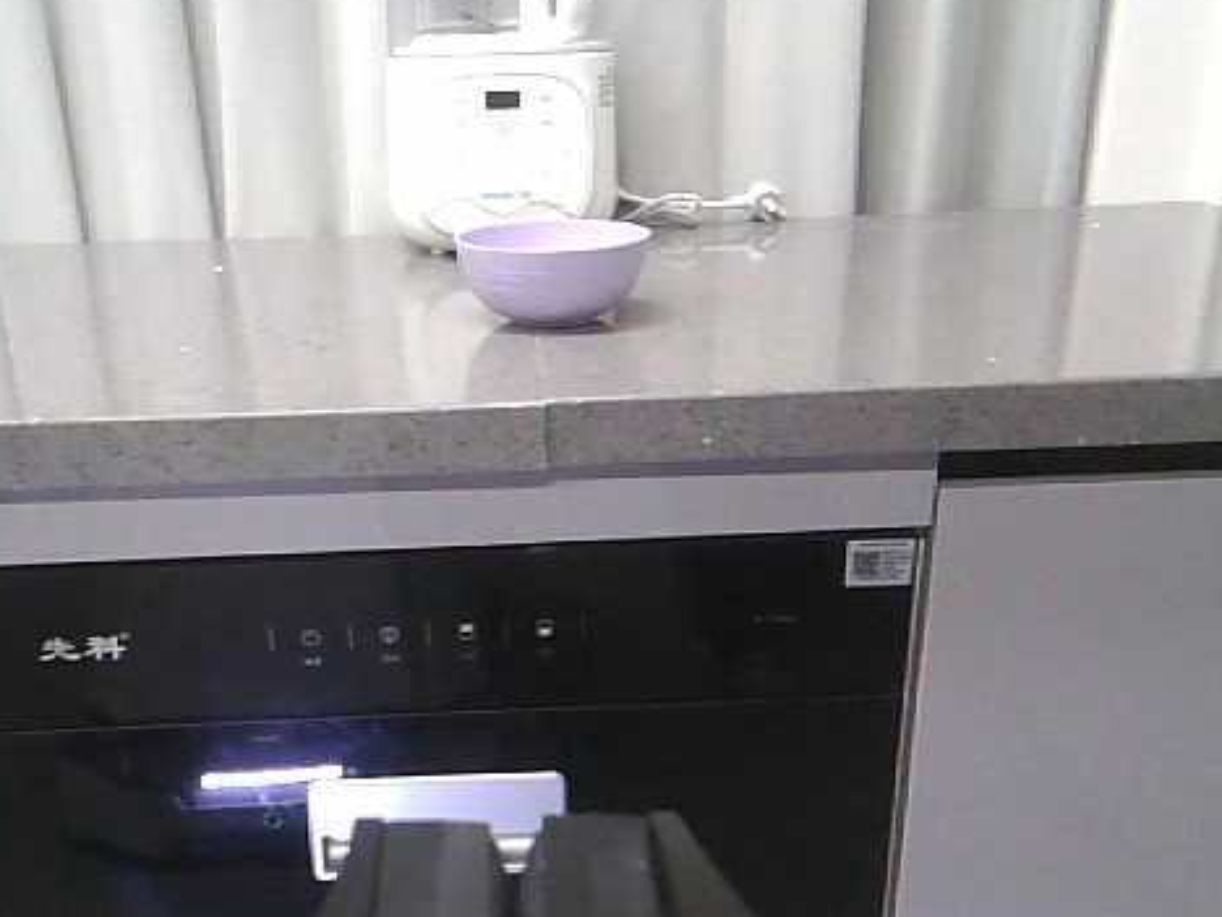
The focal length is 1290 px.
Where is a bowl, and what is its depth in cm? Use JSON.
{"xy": [533, 270], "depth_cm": 83.7}
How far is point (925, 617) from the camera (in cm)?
78.7
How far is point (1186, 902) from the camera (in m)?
0.870
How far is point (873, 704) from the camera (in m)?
0.809
